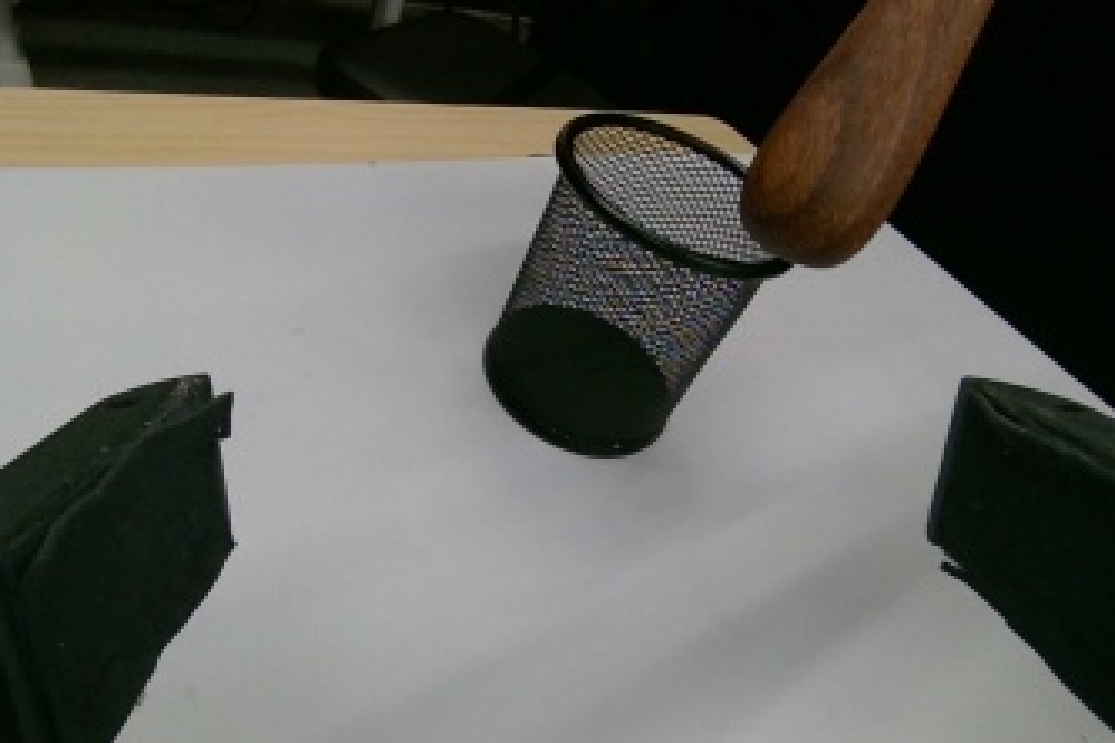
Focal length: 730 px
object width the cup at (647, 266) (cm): 7.4
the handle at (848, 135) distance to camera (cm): 14.4
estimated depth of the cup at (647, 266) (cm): 22.2
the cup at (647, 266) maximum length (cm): 12.6
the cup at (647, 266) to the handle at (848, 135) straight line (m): 0.084
